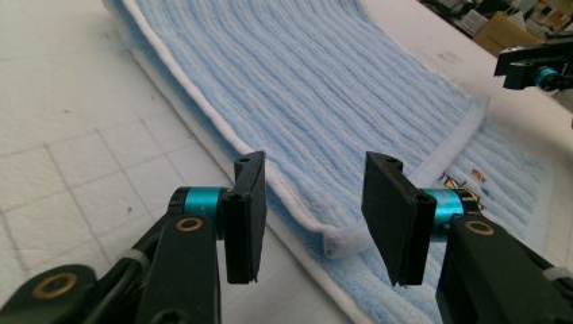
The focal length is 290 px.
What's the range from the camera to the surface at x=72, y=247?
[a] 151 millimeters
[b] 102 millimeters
b
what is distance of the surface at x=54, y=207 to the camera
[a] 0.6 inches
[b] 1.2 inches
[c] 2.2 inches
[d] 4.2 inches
d
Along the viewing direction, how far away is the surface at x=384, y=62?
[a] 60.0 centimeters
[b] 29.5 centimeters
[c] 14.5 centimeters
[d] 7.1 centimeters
b
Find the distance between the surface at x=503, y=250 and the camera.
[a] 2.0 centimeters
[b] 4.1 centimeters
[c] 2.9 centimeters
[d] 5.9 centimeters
d
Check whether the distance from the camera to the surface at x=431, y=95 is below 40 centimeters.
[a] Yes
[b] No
a
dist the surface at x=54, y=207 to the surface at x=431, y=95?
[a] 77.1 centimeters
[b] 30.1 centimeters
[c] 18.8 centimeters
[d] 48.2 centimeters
b
